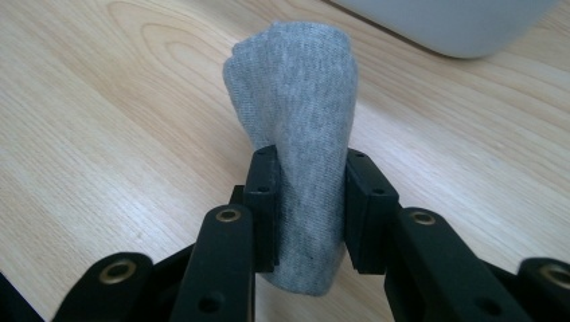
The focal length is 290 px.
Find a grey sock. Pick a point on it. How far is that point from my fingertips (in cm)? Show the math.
Where the fingertips would meet: at (307, 177), depth ~ 11.2 cm
Grey sock: at (289, 69), depth ~ 8.7 cm
Forward = object depth - fingertip depth = 8.7 - 11.2 = -2.5 cm
Right of the fingertips ~ -0.7 cm
Down from the fingertips ~ -3.4 cm
Straight-line distance = sqrt(forward**2 + right**2 + down**2) = sqrt((-2.5)**2 + (-0.7)**2 + (-3.4)**2) = 4.3 cm
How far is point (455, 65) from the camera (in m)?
0.153
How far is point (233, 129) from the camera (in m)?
0.150
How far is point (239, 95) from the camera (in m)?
0.104
